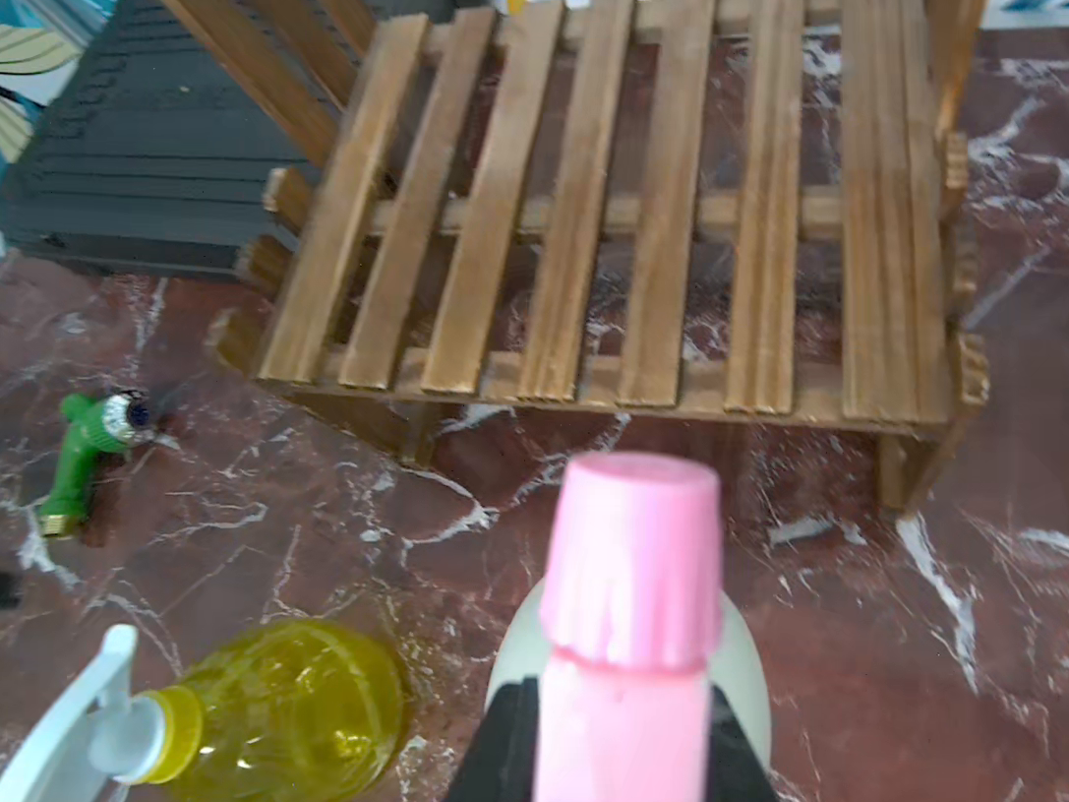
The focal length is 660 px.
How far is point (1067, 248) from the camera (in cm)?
38.7
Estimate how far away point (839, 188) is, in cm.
27.3
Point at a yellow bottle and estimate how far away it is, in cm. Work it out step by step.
Pixel: (297, 691)
Edge pixels: (178, 772), (396, 668)
Size in pixels = √((396 - 178)² + (772 - 668)²) = 242 px
Physical size ≈ 11.7 cm
Distance = focal length · physical size / size in pixels = 660 · 11.7 / 242 = 31.9 cm
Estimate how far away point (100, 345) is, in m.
0.554
